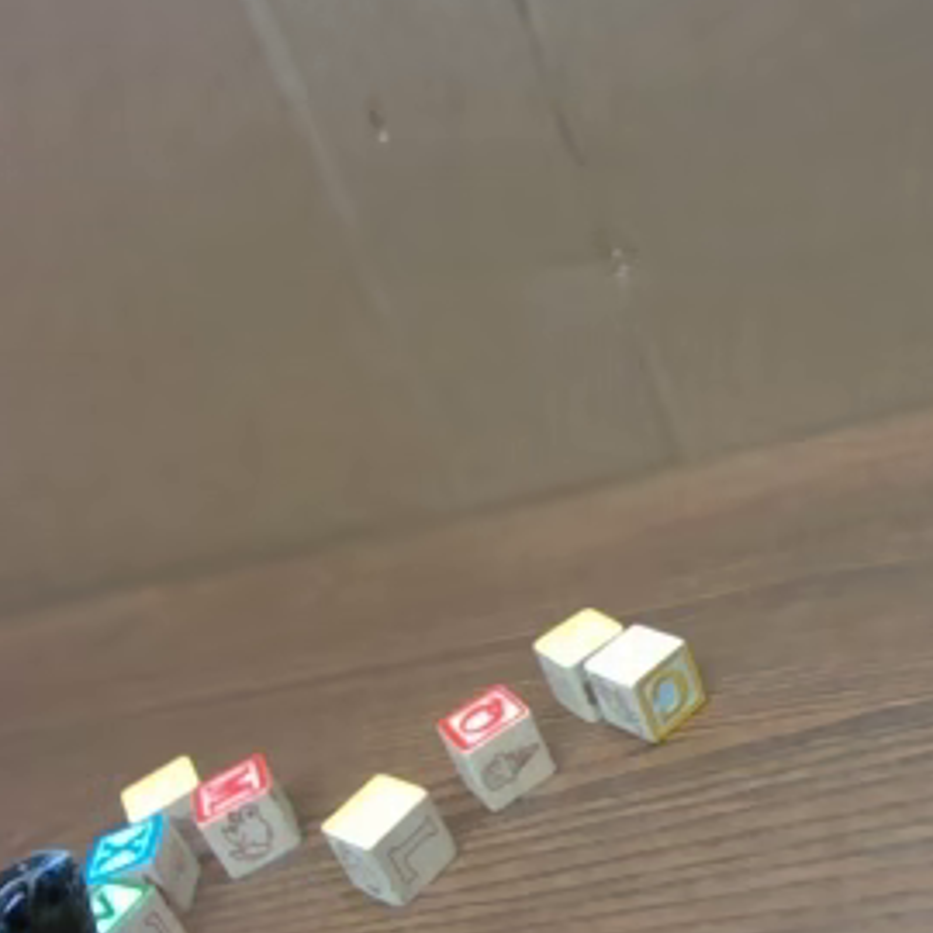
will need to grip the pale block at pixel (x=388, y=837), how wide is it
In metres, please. 0.040 metres
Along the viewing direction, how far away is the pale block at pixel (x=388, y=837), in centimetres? 38.9 centimetres
